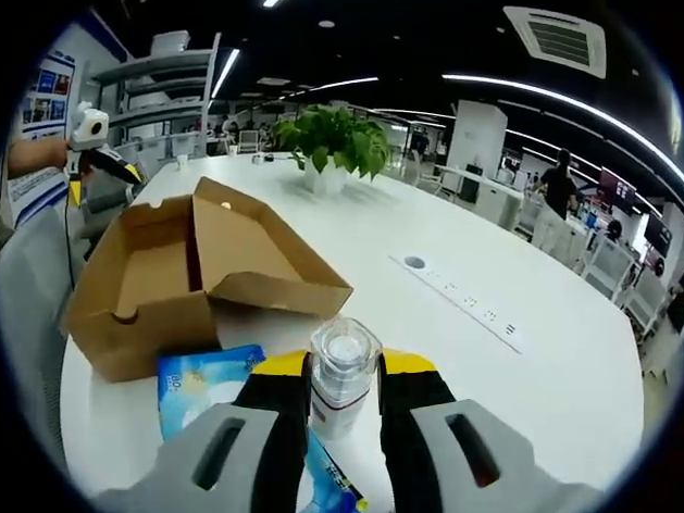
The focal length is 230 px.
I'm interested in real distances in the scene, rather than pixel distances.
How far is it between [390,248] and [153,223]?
46.3 centimetres

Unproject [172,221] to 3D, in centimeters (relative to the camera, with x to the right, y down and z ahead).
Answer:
(-31.2, -6.3, 33.4)

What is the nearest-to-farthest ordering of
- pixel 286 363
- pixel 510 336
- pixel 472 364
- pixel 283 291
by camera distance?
pixel 286 363
pixel 283 291
pixel 472 364
pixel 510 336

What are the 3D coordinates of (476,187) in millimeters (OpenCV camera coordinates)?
(2836, -1440, 4073)

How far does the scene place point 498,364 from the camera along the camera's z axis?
0.22 m

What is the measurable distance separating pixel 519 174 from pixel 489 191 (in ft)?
8.27

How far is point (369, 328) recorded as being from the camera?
26.3 cm

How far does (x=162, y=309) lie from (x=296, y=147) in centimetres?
62.5

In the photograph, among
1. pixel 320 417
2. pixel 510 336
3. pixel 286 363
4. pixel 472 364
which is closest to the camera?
pixel 286 363

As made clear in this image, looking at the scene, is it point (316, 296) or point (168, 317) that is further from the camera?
point (316, 296)

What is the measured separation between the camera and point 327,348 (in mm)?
96

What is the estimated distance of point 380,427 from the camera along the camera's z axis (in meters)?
0.16

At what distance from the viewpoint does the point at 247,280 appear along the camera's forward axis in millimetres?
159

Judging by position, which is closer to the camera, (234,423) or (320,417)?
(234,423)

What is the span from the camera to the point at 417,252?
0.45 metres

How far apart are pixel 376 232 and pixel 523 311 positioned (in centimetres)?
35.5

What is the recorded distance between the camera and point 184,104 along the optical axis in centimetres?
142.6

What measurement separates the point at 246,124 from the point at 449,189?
17.938 ft

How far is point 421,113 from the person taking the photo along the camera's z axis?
488.2 centimetres

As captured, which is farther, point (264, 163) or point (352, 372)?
point (264, 163)

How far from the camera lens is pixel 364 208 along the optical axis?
0.65 m

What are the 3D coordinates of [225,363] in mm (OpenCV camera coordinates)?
(-95, 88, 155)

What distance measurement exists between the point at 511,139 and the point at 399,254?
22.277ft
